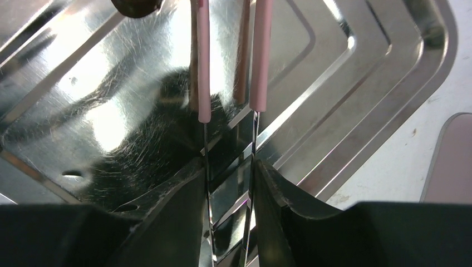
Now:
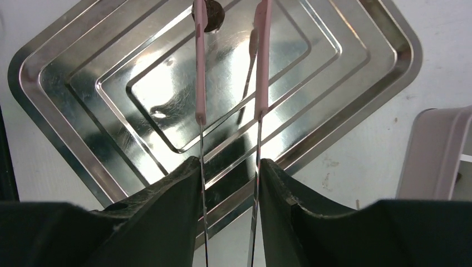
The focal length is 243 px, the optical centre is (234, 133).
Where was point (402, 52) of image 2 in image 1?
[433, 39]
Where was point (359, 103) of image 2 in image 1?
[377, 117]
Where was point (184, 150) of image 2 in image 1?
hidden
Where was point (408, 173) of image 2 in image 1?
[424, 194]
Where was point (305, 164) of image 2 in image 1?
hidden
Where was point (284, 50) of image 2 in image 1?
[278, 48]
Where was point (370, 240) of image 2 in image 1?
on the gripper
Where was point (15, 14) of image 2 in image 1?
out of view
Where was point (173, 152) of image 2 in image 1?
hidden
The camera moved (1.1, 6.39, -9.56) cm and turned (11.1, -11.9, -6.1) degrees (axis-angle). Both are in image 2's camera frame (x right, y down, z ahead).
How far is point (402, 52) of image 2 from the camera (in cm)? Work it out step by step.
Match in image 1: (433, 39)
Lens distortion: small
Without the rotation = (433, 39) rotated by (-11.1, 11.9, 6.1) degrees = (530, 103)
Shift in x = 530 - 402 = 128 px
Pixels from centre = 530 - 234 = 296 px
Depth = (focal length * move right - pixels from centre * move ahead) / shift = (243 * 1.1 - 296 * (-9.56)) / 128 = (267.3 - (-2829.76)) / 128 = 3097.06 / 128 = 24.2 cm
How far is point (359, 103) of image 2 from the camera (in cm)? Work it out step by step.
Match in image 1: (377, 117)
Lens distortion: small
Without the rotation = (377, 117) rotated by (-11.1, 11.9, 6.1) degrees = (457, 187)
Shift in x = 457 - 359 = 98 px
Pixels from centre = 457 - 234 = 223 px
Depth = (focal length * move right - pixels from centre * move ahead) / shift = (243 * 1.1 - 223 * (-9.56)) / 98 = (267.3 - (-2131.88)) / 98 = 2399.18 / 98 = 24.5 cm
